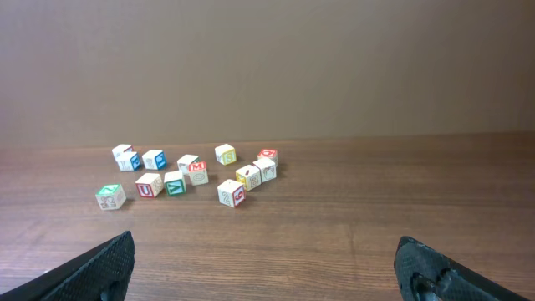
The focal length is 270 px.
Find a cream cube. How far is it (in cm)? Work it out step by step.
Location: (231, 189)
Edge pixels: (217, 188), (244, 198)
Size in pixels = √((244 - 217)² + (198 - 188)²) = 29 px
True size ≈ 4.4 cm
Depth = focal length × true size / size in pixels = 270 × 4.4 / 29 = 41.0 cm
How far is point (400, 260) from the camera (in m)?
0.091
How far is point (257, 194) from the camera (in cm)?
44.7
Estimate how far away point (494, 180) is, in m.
0.426
